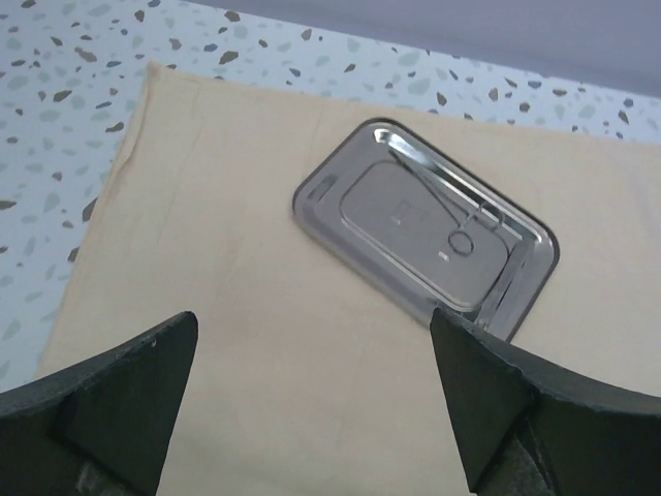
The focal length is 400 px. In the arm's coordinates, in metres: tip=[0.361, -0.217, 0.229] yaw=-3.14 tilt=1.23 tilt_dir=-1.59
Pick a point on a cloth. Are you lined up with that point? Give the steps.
Cloth: pixel (313, 397)
Spot straight below the gripper: (305, 373)
Offset right in the image: about 0.007 m
Offset up in the image: about -0.019 m
Image right, in the arm's axes = (cos(yaw), sin(yaw)) = (cos(-3.14), sin(-3.14)) = (-1.000, -0.002)
Image up, in the arm's axes = (-sin(yaw), cos(yaw)) = (0.002, -1.000)
Move = offset right * image right + offset up * image up = 0.007 * (-1.000, -0.002) + (-0.019) * (0.002, -1.000) = (-0.007, 0.019) m
Goal = tip + move = (0.361, -0.217) + (-0.007, 0.019) = (0.354, -0.198) m
Distance to move = sqrt((-0.007)^2 + 0.019^2) = 0.02025 m
Lined up (within 0.02 m)? 0.02025 >= 0.02, so no
